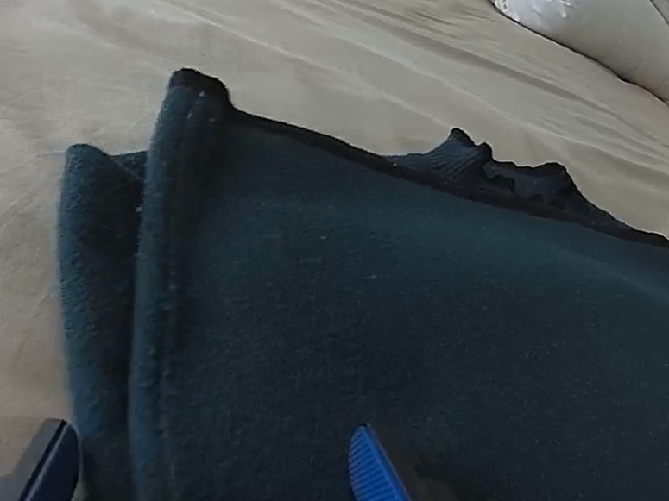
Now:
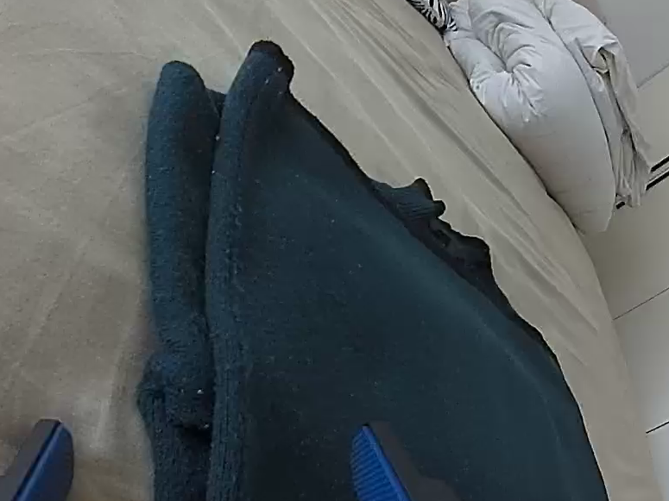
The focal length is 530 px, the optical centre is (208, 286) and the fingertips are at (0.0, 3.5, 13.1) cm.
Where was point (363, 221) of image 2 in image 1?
[375, 216]
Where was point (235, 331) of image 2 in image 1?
[158, 452]
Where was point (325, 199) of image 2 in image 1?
[310, 214]
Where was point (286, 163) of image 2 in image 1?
[244, 195]
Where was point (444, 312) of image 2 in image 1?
[514, 278]
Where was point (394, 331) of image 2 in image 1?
[434, 341]
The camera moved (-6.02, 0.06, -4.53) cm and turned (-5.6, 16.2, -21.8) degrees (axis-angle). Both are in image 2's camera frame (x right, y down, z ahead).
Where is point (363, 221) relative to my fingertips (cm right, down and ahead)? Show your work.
Same point in image 1: (375, 216)
Lens distortion: small
Without the rotation = (375, 216) rotated by (5.6, -16.2, 21.8) degrees = (247, 206)
Parallax in x = 247 − 363 = -116 px
Pixels from centre = 247 − 208 = 39 px
Depth = (focal length × move right − pixels from centre × move ahead) / parallax = (530 × (-6.02) − 39 × (-4.53)) / (-116) = (-3190.6 − (-176.67)) / (-116) = -3013.93 / (-116) = 26.0 cm
Right of the camera ≈ 7.9 cm
Down from the camera ≈ -3.3 cm
From the fingertips = (right, down, depth) − fingertips = (7.9, -3.3, 26.0) − (0.0, 3.5, 13.1) = (7.9, -6.8, 12.9) cm
If I closed now, would that point be between the fingertips? no
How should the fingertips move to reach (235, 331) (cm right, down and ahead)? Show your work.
Same point in image 1: (158, 452)
Lens distortion: small
Without the rotation = (158, 452) rotated by (5.6, -16.2, 21.8) degrees = (-49, 348)
Parallax in x = -49 − 235 = -284 px
Pixels from centre = -49 − 208 = -257 px
Depth = (focal length × move right − pixels from centre × move ahead) / parallax = (530 × (-6.02) − (-257) × (-4.53)) / (-284) = (-3190.6 − 1164.21) / (-284) = -4354.81 / (-284) = 15.3 cm
Right of the camera = (x − centre x) × depth / focal length = (235 − 208) × 15.3 / 530 = 0.8 cm
Down from the camera = (y − centre y) × depth / focal length = (331 − 286) × 15.3 / 530 = 1.3 cm
From the fingertips = (right, down, depth) − fingertips = (0.8, 1.3, 15.3) − (0.0, 3.5, 13.1) = (0.8, -2.2, 2.2) cm
If I closed now, would that point be between the fingertips? no
